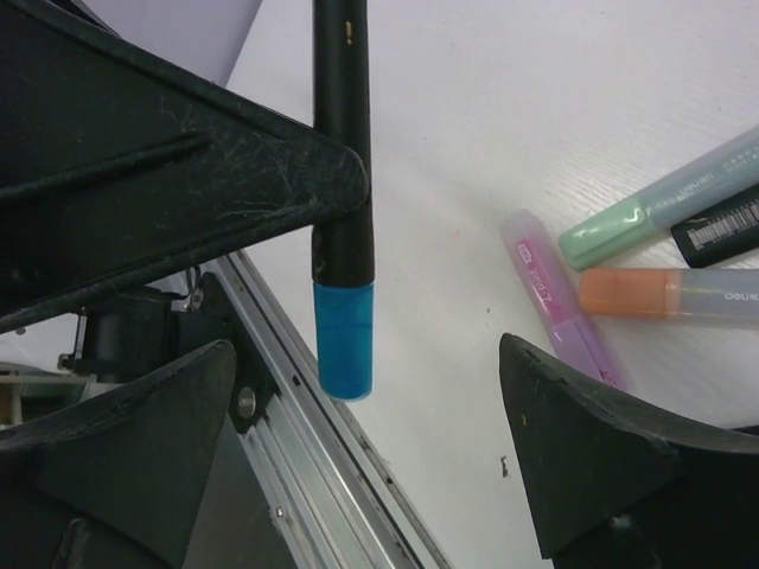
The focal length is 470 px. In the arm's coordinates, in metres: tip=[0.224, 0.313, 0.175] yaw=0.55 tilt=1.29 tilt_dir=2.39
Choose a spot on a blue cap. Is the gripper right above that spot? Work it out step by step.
Blue cap: pixel (344, 308)
Spot straight below the gripper: (365, 348)
Gap right in the picture ≈ 0.020 m, after correcting for the viewing angle (in raw pixels, the point is left of the landing spot)
Gap up in the picture ≈ 0.004 m
Picture right, in the arm's axes = (cos(yaw), sin(yaw)) = (cos(0.55), sin(0.55)) = (0.853, 0.523)
Picture up, in the arm's axes = (-sin(yaw), cos(yaw)) = (-0.523, 0.853)
Move = gap right · picture right + gap up · picture up = 0.020 · (0.853, 0.523) + 0.004 · (-0.523, 0.853) = (0.015, 0.014) m
New position = tip + move = (0.224, 0.313) + (0.015, 0.014) = (0.239, 0.327) m
Distance to move = √(0.015² + 0.014²) = 0.021 m
Lined up (within 0.02 m)? 0.021 ≥ 0.02, so no
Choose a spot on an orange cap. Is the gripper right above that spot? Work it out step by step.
Orange cap: pixel (610, 291)
Spot straight below the gripper: (365, 348)
Gap right in the picture ≈ 0.037 m
Gap up in the picture ≈ 0.039 m
Picture right, in the arm's axes = (cos(yaw), sin(yaw)) = (cos(0.55), sin(0.55)) = (0.853, 0.523)
Picture up, in the arm's axes = (-sin(yaw), cos(yaw)) = (-0.523, 0.853)
Move = gap right · picture right + gap up · picture up = 0.037 · (0.853, 0.523) + 0.039 · (-0.523, 0.853) = (0.011, 0.053) m
New position = tip + move = (0.224, 0.313) + (0.011, 0.053) = (0.235, 0.366) m
Distance to move = √(0.011² + 0.053²) = 0.054 m
Lined up (within 0.02 m)? 0.054 ≥ 0.02, so no
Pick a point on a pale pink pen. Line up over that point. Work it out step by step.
Pale pink pen: pixel (578, 346)
Spot straight below the gripper: (365, 348)
Gap right in the picture ≈ 0.017 m
Gap up in the picture ≈ 0.015 m
Picture right, in the arm's axes = (cos(yaw), sin(yaw)) = (cos(0.55), sin(0.55)) = (0.853, 0.523)
Picture up, in the arm's axes = (-sin(yaw), cos(yaw)) = (-0.523, 0.853)
Move = gap right · picture right + gap up · picture up = 0.017 · (0.853, 0.523) + 0.015 · (-0.523, 0.853) = (0.007, 0.022) m
New position = tip + move = (0.224, 0.313) + (0.007, 0.022) = (0.231, 0.335) m
Distance to move = √(0.007² + 0.022²) = 0.023 m
Lined up before the move (within 0.02 m)? 0.023 ≥ 0.02, so no
